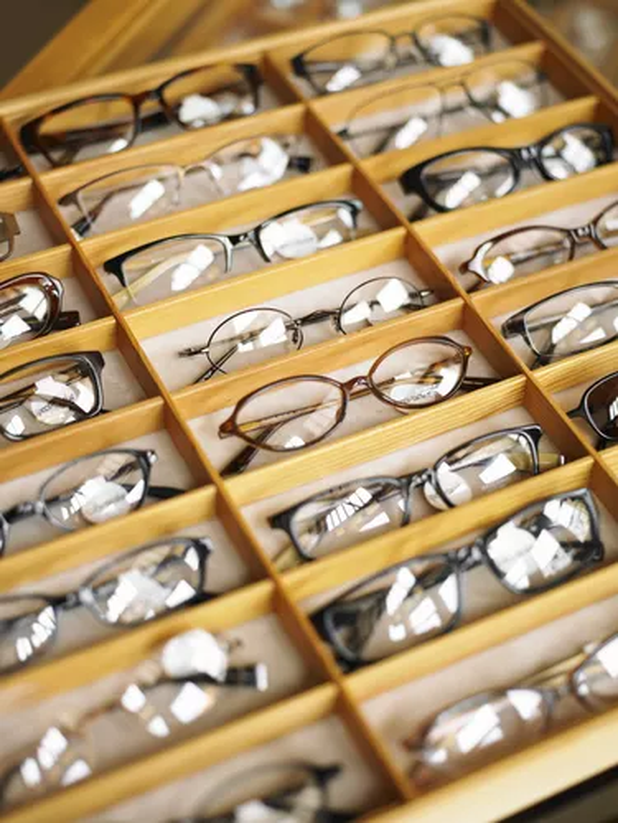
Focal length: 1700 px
The distance of the brown eyeglass frame at (345, 398) from the eyeglasses at (397, 493) is about 5.8 cm.
From the viewpoint of this photo, the eyeglass frame at (458, 571) is 73.8 cm away.
The eyeglasses at (397, 493) is at a depth of 76.5 cm.
The spot at (25, 291) is at a depth of 82.1 cm.
From the viewpoint of this photo, the brown eyeglass frame at (345, 398) is 79.6 cm away.
The camera is separated from the rectangular lens at (168, 269) by 85.2 cm.
Measured from the camera, the spot at (98, 340) is 80.9 cm away.
Along the camera's viewing axis, the spot at (546, 619) is 73.2 cm out.
